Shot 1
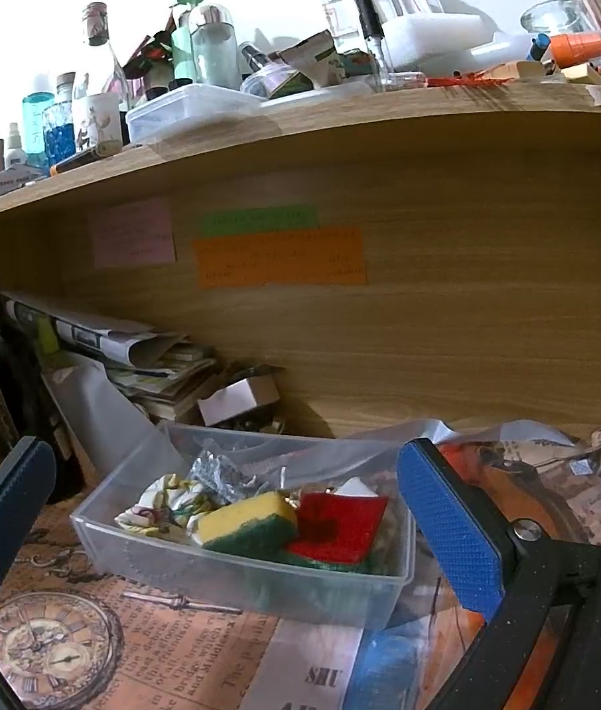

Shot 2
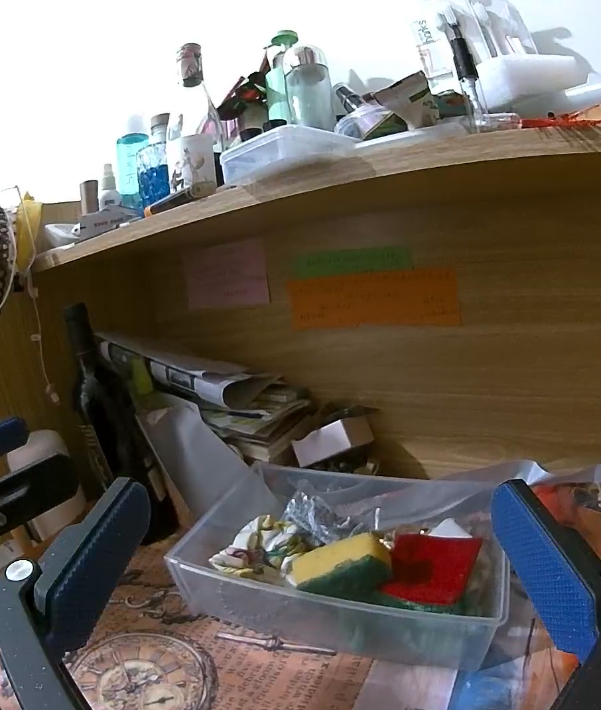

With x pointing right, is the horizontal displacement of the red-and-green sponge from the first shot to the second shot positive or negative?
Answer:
Positive
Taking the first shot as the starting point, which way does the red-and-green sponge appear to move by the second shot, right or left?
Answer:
Right
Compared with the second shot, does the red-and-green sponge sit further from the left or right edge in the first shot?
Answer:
Right
